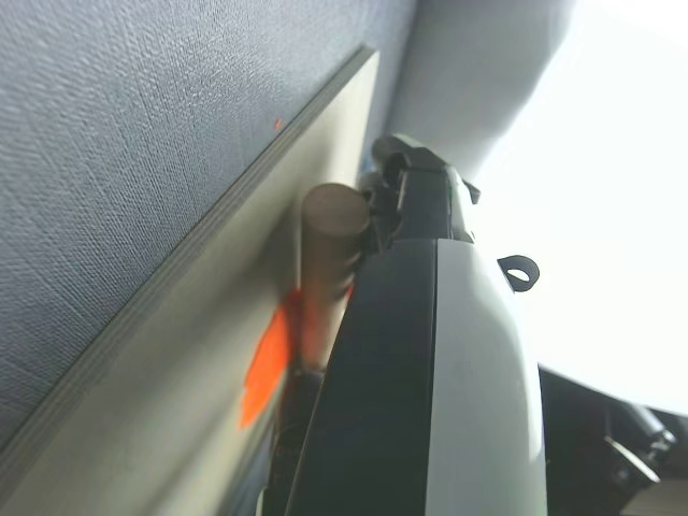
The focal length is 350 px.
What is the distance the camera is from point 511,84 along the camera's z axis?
238 millimetres

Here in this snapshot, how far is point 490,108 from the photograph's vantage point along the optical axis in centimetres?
25.1
